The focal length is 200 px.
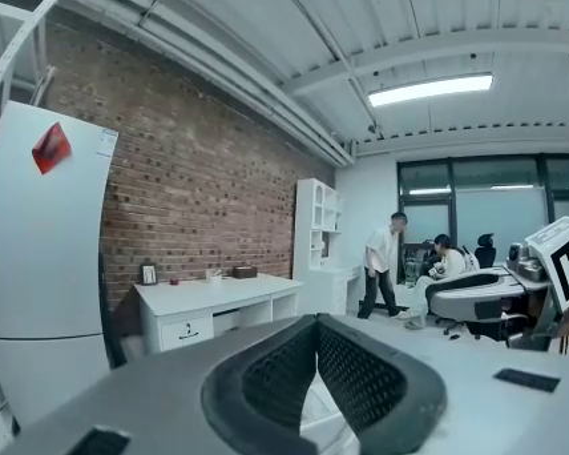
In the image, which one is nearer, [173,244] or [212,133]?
[173,244]

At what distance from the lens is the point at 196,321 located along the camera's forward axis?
41.34 inches

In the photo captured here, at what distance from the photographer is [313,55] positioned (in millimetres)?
1545

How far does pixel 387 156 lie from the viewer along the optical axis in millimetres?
2939

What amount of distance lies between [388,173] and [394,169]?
0.110 m

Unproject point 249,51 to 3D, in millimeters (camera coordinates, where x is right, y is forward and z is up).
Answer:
(-394, 1557, 1691)

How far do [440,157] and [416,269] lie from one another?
6.300 ft

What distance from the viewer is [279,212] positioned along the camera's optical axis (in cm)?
240.8

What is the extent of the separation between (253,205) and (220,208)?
396 mm

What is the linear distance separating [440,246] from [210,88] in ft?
10.383

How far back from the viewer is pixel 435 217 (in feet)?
8.826

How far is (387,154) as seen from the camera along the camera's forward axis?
2.939 meters

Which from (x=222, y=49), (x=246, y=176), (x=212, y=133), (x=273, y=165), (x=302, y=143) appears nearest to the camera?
(x=222, y=49)

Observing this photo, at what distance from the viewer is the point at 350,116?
2.462 m

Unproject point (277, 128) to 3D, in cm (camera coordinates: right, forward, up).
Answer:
(-11.2, 233.9, 122.9)

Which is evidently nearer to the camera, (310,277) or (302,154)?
(310,277)

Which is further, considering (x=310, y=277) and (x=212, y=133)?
(x=310, y=277)

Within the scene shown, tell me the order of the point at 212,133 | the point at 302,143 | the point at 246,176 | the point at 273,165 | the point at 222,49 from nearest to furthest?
the point at 222,49, the point at 212,133, the point at 246,176, the point at 273,165, the point at 302,143

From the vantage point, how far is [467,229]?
7.677ft

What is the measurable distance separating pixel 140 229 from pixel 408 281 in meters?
3.535

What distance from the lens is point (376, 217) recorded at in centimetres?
299.2

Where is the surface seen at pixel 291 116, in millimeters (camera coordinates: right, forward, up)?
(59, 2077, 1250)

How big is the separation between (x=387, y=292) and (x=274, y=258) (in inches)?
62.89
